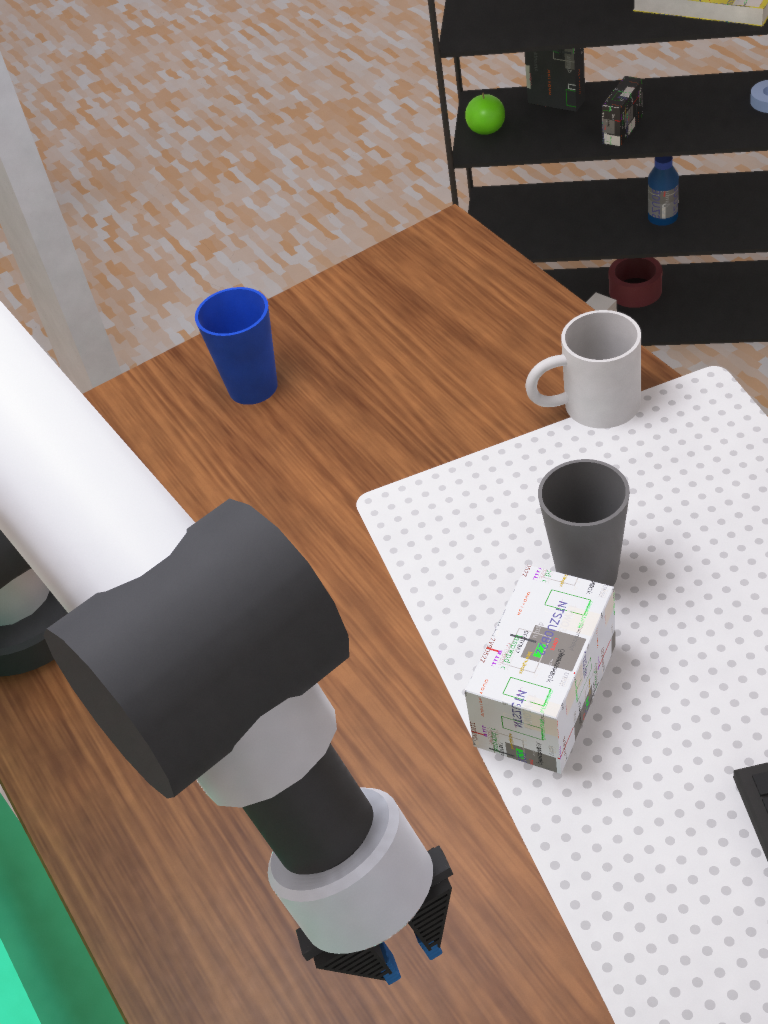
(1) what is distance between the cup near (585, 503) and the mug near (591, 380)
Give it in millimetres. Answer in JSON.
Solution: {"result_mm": 140}
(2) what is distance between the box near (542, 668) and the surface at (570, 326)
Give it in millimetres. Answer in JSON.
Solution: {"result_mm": 359}
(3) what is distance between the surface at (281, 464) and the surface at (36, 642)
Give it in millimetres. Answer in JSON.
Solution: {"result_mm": 275}
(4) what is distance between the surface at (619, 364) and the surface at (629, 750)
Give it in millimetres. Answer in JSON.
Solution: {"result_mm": 341}
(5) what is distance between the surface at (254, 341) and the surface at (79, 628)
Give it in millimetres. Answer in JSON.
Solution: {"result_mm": 658}
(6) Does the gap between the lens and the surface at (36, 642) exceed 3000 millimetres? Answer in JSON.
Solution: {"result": false}
